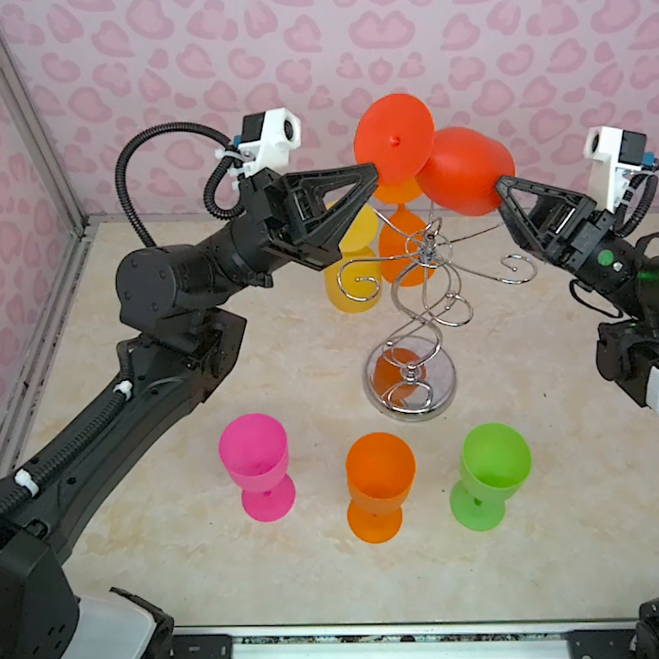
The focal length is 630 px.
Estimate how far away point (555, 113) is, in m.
1.098
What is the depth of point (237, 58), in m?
1.014
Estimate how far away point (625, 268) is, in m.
0.599
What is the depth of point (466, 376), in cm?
100.8
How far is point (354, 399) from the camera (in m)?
0.982
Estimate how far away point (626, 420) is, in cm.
95.2
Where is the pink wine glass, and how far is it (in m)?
(254, 448), 0.792 m
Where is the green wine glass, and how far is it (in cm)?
(497, 463), 80.7 cm
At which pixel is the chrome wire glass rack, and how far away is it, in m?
(410, 377), 0.984 m
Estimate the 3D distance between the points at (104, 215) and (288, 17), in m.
0.564
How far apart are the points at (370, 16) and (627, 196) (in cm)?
53.3
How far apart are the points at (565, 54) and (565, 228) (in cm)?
55.9
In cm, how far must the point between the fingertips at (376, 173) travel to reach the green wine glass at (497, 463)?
46.7
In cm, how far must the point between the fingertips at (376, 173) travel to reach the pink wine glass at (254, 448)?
43.2
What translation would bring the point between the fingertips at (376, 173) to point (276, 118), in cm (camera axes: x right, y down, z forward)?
-8.7, -5.5, 4.1
